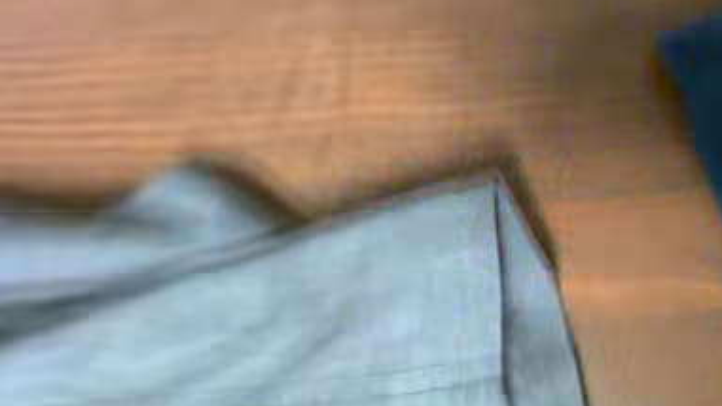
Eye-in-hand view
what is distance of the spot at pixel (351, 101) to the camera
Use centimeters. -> Approx. 25.2cm.
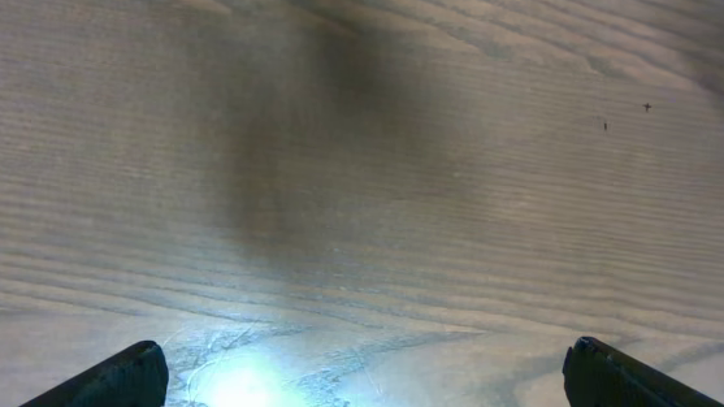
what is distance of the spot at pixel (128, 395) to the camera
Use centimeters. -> Approx. 8.0cm.
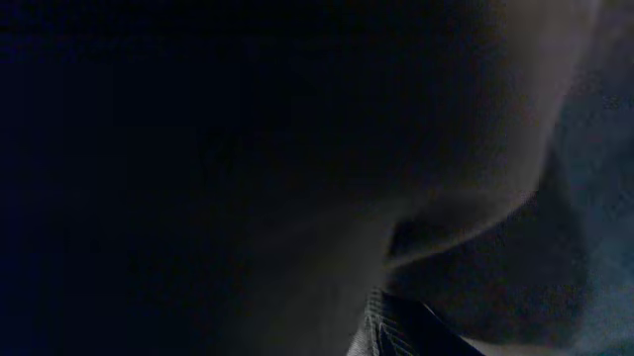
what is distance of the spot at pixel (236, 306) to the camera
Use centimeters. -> Approx. 6.7cm.
